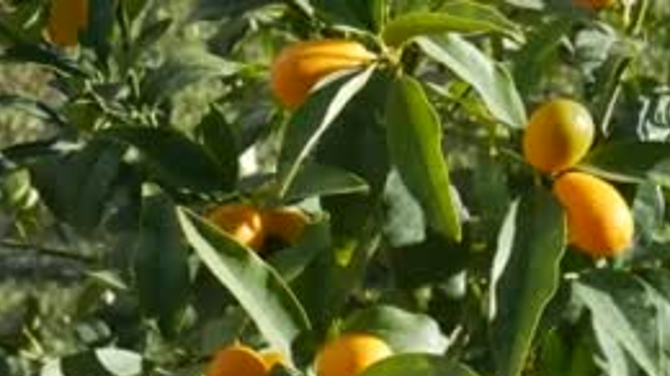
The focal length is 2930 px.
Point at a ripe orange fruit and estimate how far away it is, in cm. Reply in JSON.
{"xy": [313, 65], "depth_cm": 112.7}
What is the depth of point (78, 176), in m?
1.324
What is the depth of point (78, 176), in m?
1.324
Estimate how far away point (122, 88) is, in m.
1.333
